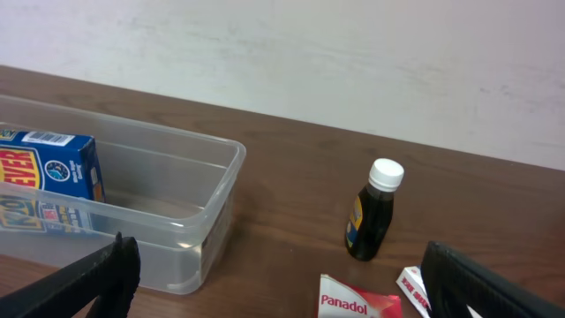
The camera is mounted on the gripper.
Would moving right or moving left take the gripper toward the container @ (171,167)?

left

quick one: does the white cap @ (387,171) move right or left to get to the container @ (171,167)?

left

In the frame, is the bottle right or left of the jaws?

right

